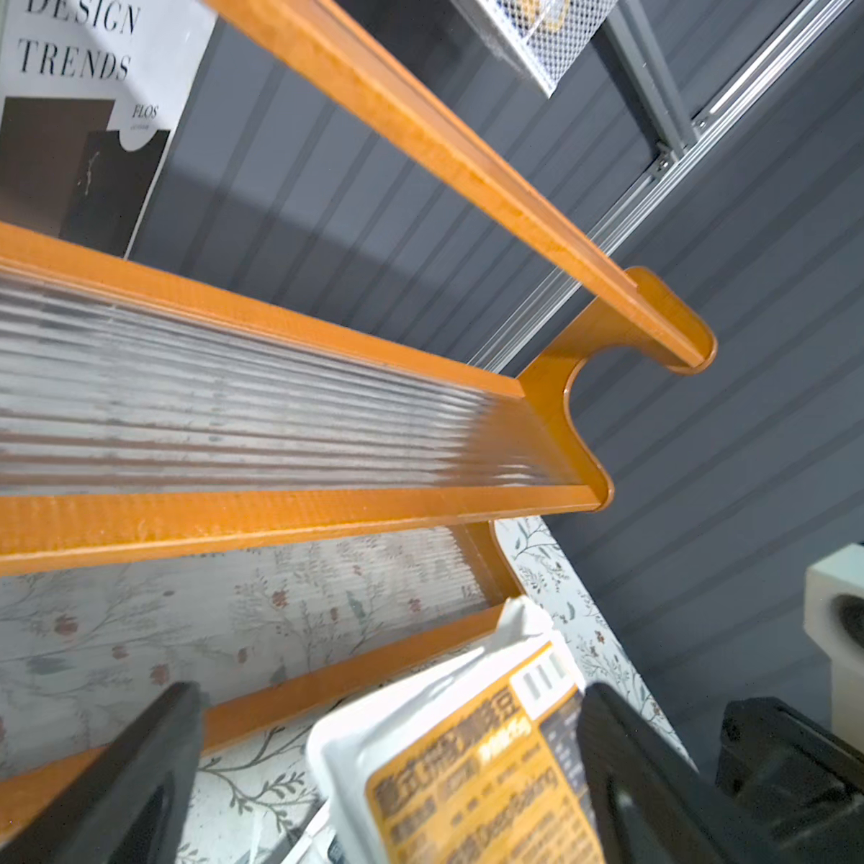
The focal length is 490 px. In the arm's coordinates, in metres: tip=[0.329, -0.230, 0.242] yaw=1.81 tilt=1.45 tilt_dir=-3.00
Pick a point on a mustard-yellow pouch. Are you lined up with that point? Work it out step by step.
Mustard-yellow pouch: pixel (459, 785)
Spot straight below the gripper: below the picture
Error right in the picture ≈ 0.041 m
Error up in the picture ≈ 0.002 m
Picture right, in the arm's axes = (cos(yaw), sin(yaw)) = (cos(1.81), sin(1.81)) = (-0.237, 0.972)
Picture up, in the arm's axes = (-sin(yaw), cos(yaw)) = (-0.972, -0.237)
Move = error right * picture right + error up * picture up = 0.041 * (-0.237, 0.972) + 0.002 * (-0.972, -0.237) = (-0.012, 0.039) m
Target = tip + move = (0.329, -0.230) + (-0.012, 0.039) = (0.317, -0.191) m
Length of the move = sqrt((-0.012)^2 + 0.039^2) = 0.041 m
Lined up (within 0.02 m)? 0.041 >= 0.02, so no
